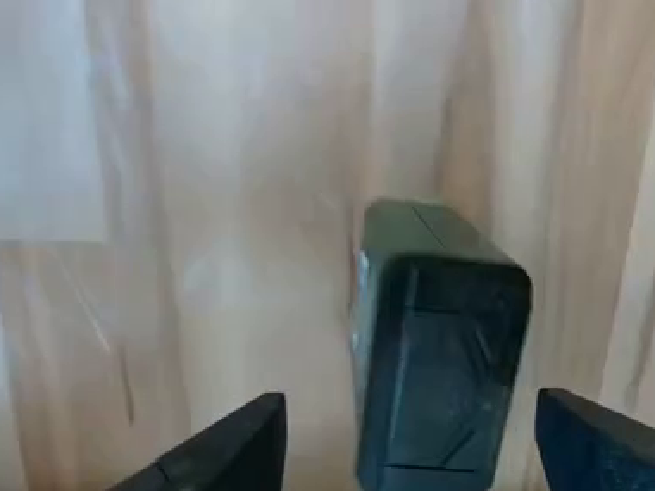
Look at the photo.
[request] Move the end effector until it points at the small black block @ (440,352) — how far in each direction, sideways and vertical, in cm? Round it. Digits only. Count right and up as positive.
[reply] (+1, +1)
